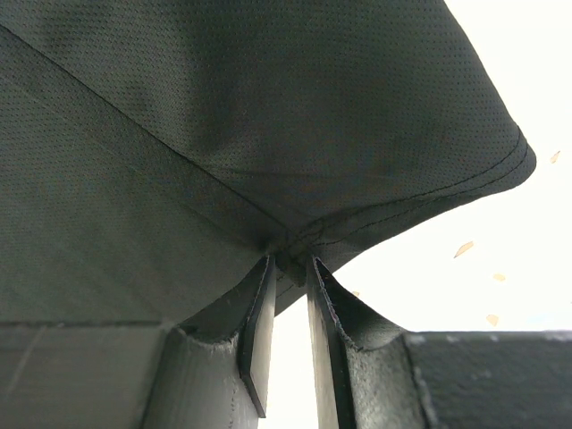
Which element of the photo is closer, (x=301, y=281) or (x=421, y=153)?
(x=421, y=153)

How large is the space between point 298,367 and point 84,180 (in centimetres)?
17.0

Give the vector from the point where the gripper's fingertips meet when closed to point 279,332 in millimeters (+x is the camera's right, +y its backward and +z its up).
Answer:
(-6, -50, -46)

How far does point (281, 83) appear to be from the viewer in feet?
0.347

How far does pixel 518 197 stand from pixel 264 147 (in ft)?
0.370

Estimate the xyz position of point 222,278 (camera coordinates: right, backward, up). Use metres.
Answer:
(-0.032, -0.163, -0.027)

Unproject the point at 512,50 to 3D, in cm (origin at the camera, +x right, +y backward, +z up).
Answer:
(6.9, -10.9, 5.3)

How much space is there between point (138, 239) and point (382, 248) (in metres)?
0.107

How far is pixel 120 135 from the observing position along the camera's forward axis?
11.3 cm

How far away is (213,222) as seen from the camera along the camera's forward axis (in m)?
0.138

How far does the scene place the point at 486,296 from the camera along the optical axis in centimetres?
19.5

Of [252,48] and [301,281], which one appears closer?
[252,48]

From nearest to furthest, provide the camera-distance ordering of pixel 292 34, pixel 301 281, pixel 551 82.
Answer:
pixel 292 34 < pixel 551 82 < pixel 301 281

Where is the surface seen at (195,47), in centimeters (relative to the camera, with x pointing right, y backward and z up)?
(-2.7, -9.5, 4.7)

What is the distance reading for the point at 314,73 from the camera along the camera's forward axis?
10.5 cm

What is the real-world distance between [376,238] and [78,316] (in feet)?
0.492

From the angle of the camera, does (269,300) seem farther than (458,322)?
No

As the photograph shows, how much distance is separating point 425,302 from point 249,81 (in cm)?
15.2

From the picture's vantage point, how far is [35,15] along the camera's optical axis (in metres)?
0.089

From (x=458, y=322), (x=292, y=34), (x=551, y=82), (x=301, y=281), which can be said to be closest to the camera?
(x=292, y=34)

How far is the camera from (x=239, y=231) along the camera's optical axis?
141mm

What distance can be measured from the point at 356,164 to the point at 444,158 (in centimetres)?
3.0

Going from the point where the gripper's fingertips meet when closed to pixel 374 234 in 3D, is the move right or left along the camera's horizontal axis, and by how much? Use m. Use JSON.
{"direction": "right", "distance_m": 0.034}

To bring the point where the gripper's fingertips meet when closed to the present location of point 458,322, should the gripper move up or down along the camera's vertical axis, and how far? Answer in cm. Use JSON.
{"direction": "down", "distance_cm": 4.4}

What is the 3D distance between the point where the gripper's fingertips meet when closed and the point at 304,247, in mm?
9

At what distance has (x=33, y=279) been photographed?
155 millimetres

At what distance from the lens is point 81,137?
4.47 inches
